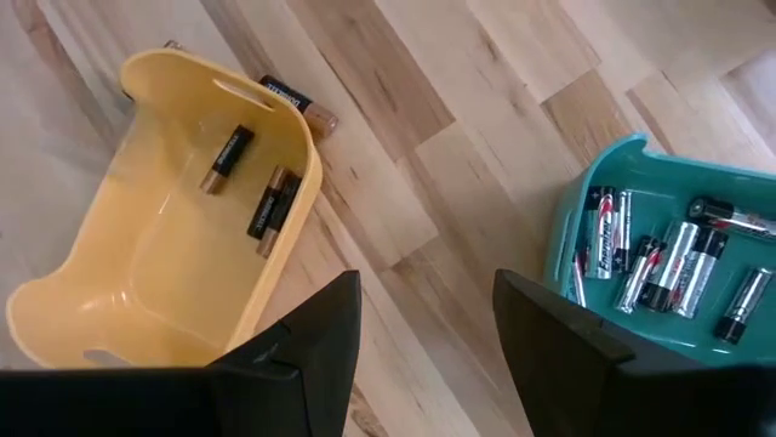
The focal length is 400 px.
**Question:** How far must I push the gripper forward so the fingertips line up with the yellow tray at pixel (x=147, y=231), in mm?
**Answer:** 120

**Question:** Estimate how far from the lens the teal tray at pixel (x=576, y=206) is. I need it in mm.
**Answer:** 171

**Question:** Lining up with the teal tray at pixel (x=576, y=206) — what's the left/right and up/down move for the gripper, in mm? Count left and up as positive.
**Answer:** (-68, +1)

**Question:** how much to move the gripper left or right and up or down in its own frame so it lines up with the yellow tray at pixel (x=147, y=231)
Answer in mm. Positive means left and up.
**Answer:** (+159, -32)

